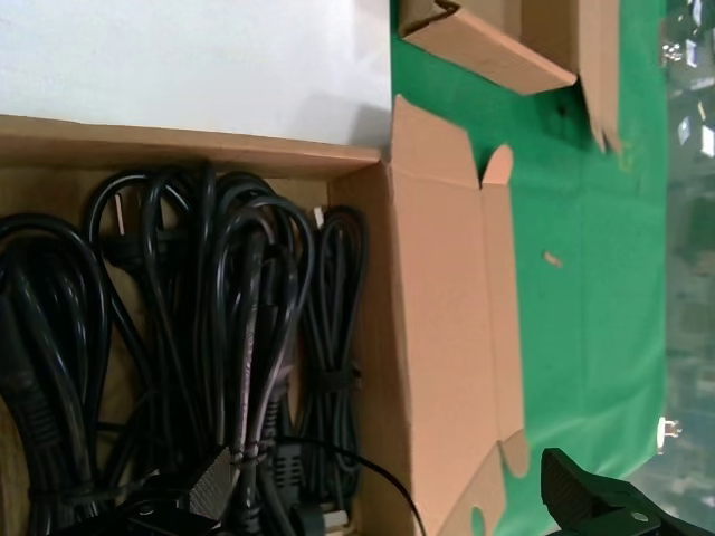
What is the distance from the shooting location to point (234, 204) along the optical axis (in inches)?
8.07

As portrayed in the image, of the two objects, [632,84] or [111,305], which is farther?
[632,84]

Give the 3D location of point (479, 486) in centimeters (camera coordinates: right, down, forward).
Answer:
(10.4, 18.7, 37.6)

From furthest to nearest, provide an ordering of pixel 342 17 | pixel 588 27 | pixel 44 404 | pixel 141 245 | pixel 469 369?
pixel 588 27, pixel 469 369, pixel 342 17, pixel 141 245, pixel 44 404

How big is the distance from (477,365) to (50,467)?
1.010 feet

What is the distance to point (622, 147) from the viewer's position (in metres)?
0.578

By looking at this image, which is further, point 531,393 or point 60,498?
point 531,393

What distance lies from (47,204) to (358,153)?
0.143 metres

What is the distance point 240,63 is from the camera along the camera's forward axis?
0.241m

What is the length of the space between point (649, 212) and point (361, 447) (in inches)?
23.11

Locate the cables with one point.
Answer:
[191, 370]

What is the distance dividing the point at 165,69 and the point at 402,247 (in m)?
0.154

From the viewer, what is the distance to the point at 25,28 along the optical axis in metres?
0.183

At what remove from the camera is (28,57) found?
7.23 inches

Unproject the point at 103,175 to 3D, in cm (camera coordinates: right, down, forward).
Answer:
(-11.7, -4.3, 19.8)

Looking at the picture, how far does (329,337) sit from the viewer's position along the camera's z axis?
0.243m

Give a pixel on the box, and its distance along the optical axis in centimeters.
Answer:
(385, 370), 25.8 centimeters

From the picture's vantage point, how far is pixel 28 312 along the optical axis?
0.519 ft

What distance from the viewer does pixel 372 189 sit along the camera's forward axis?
25.1cm
